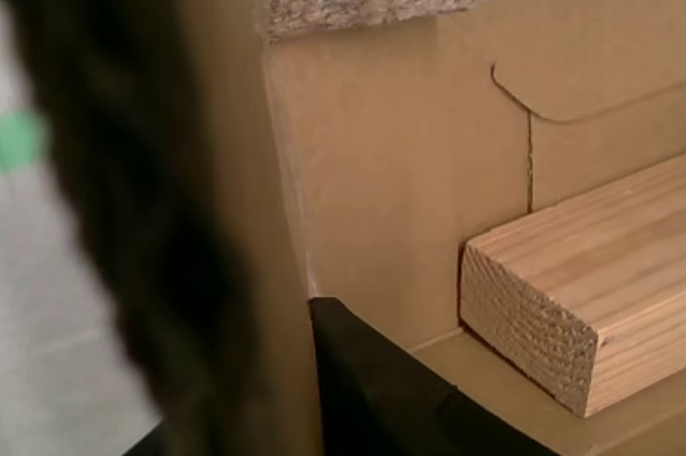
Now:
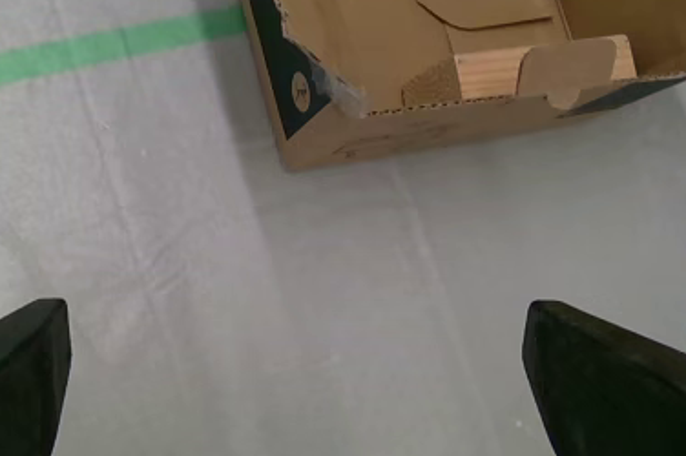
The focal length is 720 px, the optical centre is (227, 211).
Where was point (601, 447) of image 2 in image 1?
on the gripper
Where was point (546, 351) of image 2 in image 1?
on the gripper
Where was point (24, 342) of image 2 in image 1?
on the gripper
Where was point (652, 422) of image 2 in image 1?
on the gripper
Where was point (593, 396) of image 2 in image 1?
on the gripper
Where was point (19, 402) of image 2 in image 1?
on the gripper
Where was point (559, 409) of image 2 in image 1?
on the gripper
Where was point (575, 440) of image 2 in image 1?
on the gripper
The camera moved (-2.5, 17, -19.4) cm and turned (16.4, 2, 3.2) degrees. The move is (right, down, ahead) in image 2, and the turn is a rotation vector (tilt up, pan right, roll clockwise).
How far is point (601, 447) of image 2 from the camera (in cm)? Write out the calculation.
In image 1: it moves with the camera, so can't triangulate
Depth: about 8.7 cm
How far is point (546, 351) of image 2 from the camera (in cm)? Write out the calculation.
In image 1: it moves with the camera, so can't triangulate
Depth: about 9.9 cm
